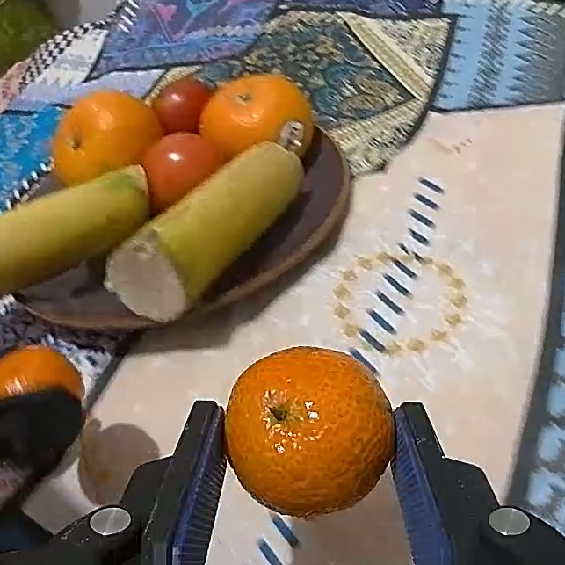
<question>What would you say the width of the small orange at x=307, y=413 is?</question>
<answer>I'd estimate 1.4 inches.</answer>
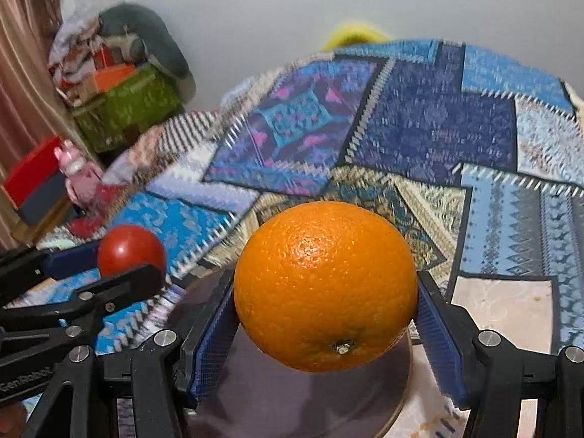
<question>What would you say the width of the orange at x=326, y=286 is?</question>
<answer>I'd estimate 2.4 inches.</answer>
